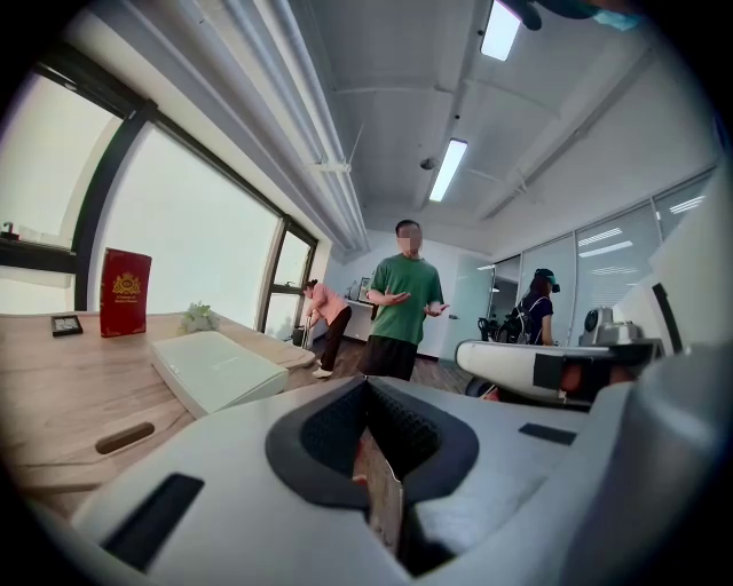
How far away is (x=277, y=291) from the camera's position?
2114mm

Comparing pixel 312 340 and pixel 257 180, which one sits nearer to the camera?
pixel 257 180

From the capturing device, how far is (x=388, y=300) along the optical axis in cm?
105.7

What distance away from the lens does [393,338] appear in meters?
1.099

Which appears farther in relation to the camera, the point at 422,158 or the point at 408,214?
the point at 408,214

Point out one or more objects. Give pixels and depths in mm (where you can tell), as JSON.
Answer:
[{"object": "red cover", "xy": [124, 292]}, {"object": "folder", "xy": [219, 370], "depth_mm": 308}]

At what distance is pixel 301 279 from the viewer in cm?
270.5

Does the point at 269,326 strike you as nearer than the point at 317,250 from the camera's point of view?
Yes

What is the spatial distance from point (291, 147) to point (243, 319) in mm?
1724

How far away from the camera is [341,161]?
3.794ft

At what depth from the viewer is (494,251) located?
325.3 cm

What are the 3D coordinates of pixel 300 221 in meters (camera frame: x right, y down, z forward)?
(-0.829, -0.925, 2.051)

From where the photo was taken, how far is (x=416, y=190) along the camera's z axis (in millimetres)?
3001

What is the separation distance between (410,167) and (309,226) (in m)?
1.956

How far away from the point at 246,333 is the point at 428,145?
2.987m

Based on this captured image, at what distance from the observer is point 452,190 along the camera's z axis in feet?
9.316

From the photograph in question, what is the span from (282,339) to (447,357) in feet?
10.204

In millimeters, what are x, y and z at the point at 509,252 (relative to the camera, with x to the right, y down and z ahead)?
(2758, -792, 2725)
